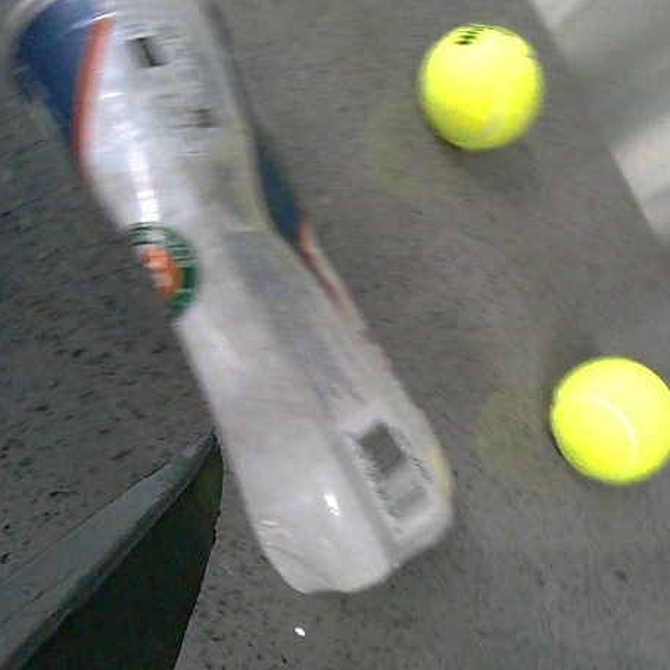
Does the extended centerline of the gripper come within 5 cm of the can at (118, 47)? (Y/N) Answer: N
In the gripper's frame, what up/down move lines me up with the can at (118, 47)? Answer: Go 5.4 cm up.
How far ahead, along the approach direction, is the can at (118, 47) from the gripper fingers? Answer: 11.3 cm from the fingertips.
